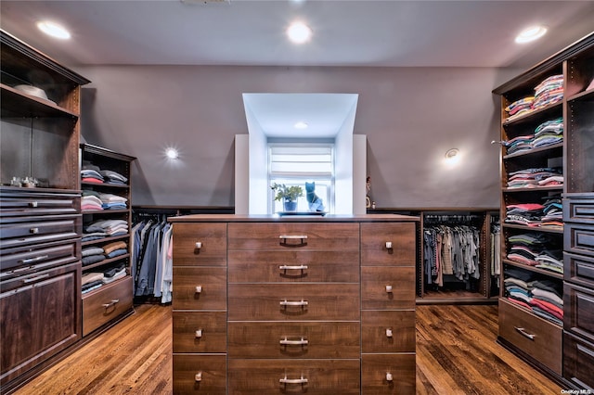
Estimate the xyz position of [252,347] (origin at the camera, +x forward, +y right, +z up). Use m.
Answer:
(1.44, -0.25, -0.85)

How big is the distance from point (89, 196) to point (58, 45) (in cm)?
127

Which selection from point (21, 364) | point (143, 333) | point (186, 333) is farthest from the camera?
point (143, 333)

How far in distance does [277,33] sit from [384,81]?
3.79 ft

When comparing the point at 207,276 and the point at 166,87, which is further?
the point at 166,87

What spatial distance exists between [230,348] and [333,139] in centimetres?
313

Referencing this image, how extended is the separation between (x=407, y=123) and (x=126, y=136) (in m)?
3.14

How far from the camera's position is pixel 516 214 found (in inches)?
83.7

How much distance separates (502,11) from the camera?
1.68 m

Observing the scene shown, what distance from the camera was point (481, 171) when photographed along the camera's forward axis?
304 cm

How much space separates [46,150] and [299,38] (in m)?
2.28

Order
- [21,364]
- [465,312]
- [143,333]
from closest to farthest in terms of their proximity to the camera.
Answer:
[21,364] < [143,333] < [465,312]

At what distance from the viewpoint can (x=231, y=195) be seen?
10.6ft

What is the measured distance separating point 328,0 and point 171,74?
1.65m

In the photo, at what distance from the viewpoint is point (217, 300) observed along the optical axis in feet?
4.71

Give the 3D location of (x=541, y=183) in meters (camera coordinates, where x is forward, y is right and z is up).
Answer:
(1.96, 1.90, 0.11)

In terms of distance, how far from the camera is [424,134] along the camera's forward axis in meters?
2.85

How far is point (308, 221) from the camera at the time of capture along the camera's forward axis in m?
1.47

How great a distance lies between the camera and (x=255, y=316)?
1447mm

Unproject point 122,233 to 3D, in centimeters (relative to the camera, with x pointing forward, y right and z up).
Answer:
(277, -191, -39)

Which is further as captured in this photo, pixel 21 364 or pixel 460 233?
pixel 460 233

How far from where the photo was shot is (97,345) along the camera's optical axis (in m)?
2.19

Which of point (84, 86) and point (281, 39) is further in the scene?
point (84, 86)
